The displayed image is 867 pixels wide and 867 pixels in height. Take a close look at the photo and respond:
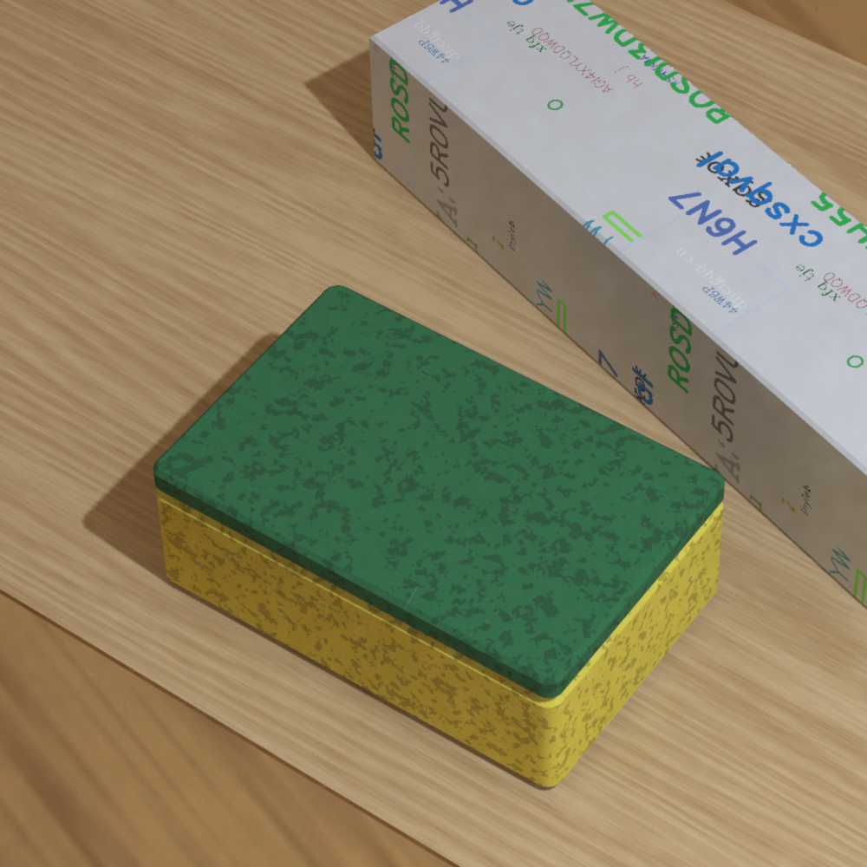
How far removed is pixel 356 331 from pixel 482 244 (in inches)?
2.63

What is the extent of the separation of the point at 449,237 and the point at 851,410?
12.3 cm

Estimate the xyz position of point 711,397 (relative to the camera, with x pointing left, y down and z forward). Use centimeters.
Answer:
(-5.6, -0.7, 68.1)

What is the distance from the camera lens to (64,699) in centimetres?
66.2

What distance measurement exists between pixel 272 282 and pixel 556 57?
78 millimetres

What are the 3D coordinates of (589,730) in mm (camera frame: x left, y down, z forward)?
(-30, 57, 643)

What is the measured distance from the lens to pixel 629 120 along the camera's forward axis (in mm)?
711

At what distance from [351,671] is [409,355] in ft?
0.212

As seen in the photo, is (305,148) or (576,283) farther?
(305,148)

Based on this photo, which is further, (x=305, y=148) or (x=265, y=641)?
(x=305, y=148)

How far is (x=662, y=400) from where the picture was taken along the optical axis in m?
0.699

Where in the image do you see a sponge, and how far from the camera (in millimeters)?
(441, 531), 641 millimeters

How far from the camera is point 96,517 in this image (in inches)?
27.20

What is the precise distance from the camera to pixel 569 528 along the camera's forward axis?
2.102ft

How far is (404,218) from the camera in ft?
2.449

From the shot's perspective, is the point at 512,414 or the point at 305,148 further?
the point at 305,148

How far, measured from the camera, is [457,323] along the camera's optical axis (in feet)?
2.378

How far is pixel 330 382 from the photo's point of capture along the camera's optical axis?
0.667 meters
